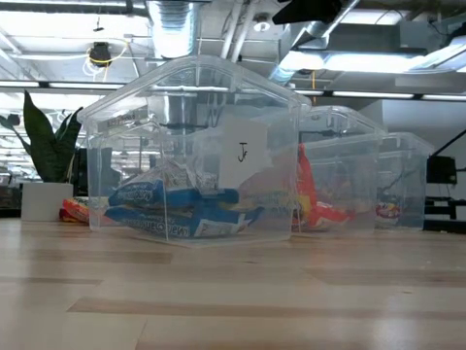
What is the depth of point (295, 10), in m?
0.438
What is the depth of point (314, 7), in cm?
43.7
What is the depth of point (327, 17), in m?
0.460
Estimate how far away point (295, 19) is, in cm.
44.3
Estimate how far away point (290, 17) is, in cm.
43.8
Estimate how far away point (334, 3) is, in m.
0.458
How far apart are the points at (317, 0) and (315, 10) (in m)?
0.014
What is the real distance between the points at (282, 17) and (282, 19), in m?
0.004
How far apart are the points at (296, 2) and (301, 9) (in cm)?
1.2
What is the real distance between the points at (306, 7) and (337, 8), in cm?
4.9
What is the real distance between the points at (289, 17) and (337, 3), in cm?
7.7
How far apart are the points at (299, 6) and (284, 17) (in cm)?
2.4
